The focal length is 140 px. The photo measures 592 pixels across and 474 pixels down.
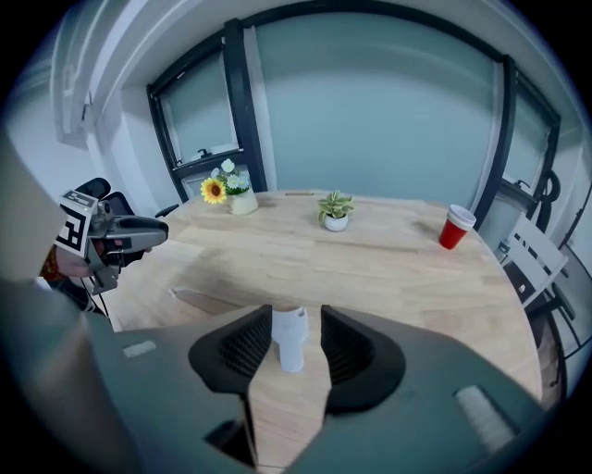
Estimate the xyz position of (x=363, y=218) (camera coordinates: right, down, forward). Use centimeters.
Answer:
(20.4, -5.7, 39.0)

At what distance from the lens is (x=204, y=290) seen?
248 mm

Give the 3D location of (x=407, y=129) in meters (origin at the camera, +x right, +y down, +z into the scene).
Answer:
(0.605, -0.586, 0.518)

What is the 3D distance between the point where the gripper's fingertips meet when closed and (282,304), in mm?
129

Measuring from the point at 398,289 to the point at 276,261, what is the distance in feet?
0.811

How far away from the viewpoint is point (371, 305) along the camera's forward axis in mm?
199

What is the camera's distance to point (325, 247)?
0.312 meters

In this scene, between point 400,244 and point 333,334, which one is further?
point 400,244

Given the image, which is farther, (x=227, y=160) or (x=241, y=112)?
(x=241, y=112)

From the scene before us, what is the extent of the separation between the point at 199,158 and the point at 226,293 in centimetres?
117.7

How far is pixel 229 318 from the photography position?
0.242 ft

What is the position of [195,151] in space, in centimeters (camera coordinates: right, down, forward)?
(-83.0, -71.2, 90.1)

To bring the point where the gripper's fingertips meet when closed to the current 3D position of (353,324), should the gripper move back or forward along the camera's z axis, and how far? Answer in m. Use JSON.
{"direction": "back", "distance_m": 0.033}

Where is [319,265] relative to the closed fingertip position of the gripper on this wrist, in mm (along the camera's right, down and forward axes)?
(55, 4, 170)

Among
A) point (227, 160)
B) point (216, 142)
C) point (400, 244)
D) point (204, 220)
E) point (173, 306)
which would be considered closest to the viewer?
point (173, 306)

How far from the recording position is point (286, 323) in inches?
7.03

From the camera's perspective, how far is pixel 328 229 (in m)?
0.363

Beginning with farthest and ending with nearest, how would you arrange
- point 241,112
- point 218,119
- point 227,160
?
point 218,119 → point 241,112 → point 227,160

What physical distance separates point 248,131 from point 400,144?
868 mm

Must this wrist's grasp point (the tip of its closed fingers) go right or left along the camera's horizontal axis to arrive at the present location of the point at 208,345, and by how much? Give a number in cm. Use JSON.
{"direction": "left", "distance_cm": 2.8}

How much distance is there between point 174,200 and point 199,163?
0.491m

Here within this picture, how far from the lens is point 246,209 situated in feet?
1.502

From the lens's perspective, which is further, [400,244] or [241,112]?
[241,112]

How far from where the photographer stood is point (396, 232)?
1.071 feet

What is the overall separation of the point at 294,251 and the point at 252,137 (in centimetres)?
77.0

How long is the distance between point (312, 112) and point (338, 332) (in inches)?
36.20

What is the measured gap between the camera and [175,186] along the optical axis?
103.9 cm
